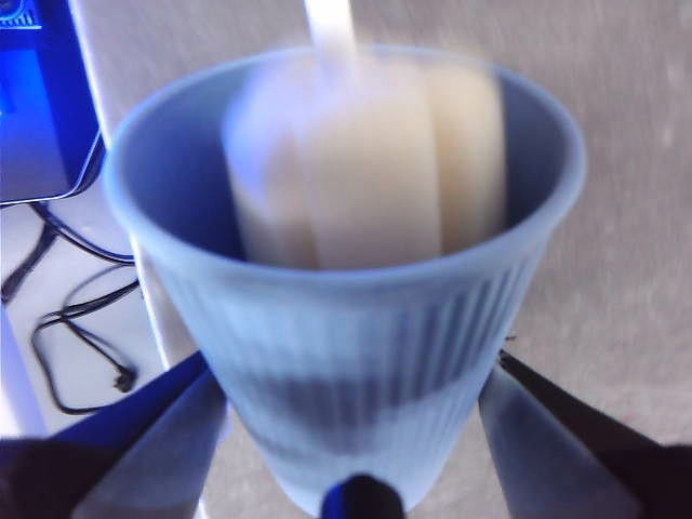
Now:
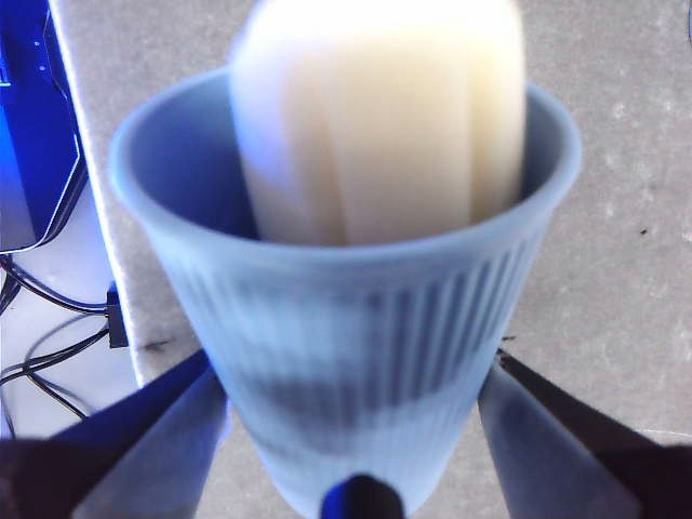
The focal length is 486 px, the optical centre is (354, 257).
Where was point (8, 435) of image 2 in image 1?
[46, 379]
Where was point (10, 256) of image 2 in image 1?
[46, 204]
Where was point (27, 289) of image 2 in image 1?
[63, 238]
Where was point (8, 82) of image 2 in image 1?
[38, 25]
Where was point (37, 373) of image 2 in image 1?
[73, 321]
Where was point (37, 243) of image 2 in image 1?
[68, 193]
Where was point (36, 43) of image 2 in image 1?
out of view
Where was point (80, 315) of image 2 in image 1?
[115, 265]
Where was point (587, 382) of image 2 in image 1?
[630, 335]
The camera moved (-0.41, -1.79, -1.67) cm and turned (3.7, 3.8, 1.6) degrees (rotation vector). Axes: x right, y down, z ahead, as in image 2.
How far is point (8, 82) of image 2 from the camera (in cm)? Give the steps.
In image 1: (38, 25)
Lens distortion: small
Corrected for the turn = (38, 25) rotated by (-3.7, -3.8, -1.6) degrees = (-6, 62)
Parallax in y = 62 − 82 = -20 px
Pixels from centre = 62 − 257 = -195 px
Depth = (focal length × move down − pixels from centre × move ahead) / parallax = (486 × (-1.79) − (-195) × (-1.67)) / (-20) = (-869.94 − 325.65) / (-20) = -1195.59 / (-20) = 59.8 cm
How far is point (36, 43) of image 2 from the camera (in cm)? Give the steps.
In image 1: out of view, so can't triangulate
Depth by eye ≈ 61.6 cm
